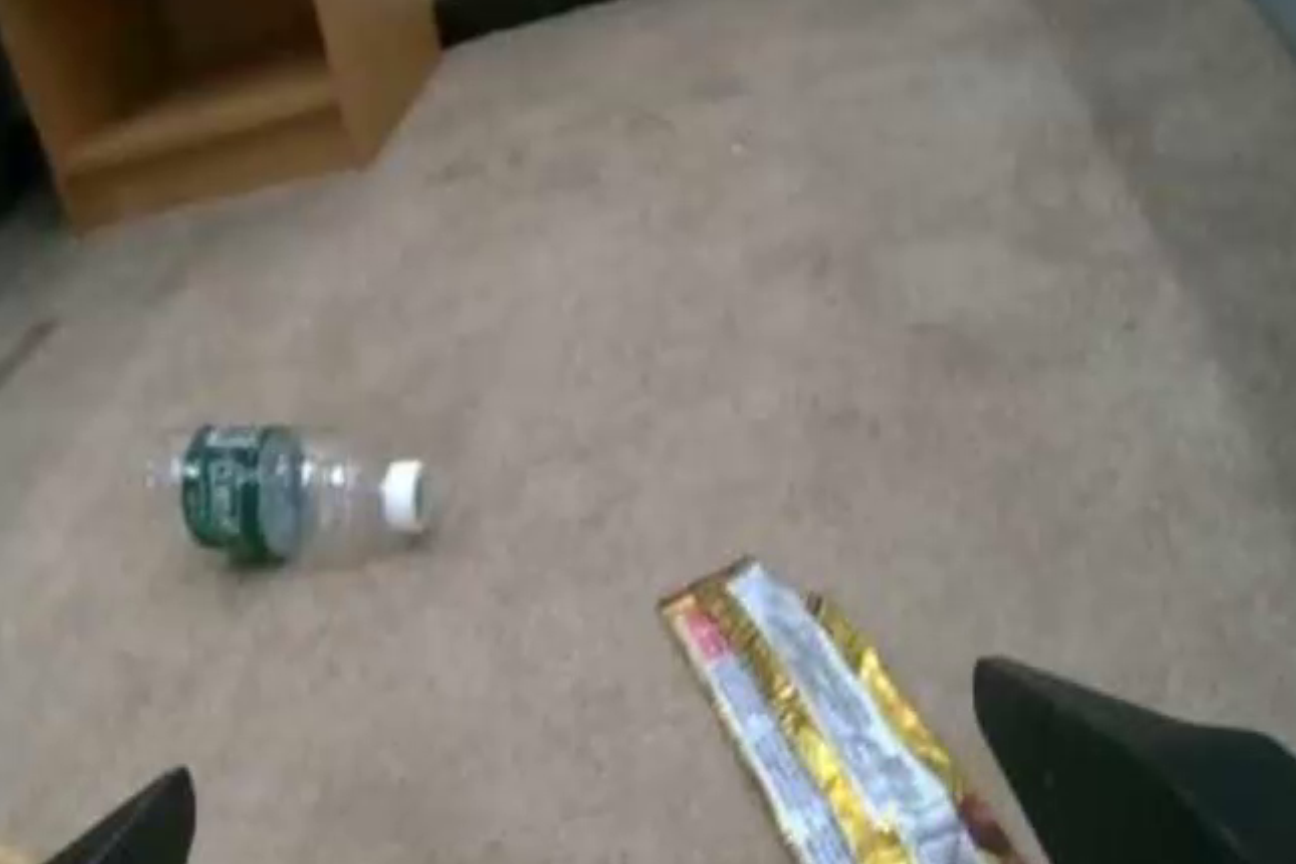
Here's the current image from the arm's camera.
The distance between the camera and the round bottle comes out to 57.6 centimeters.
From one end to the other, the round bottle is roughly 15.1 centimeters.
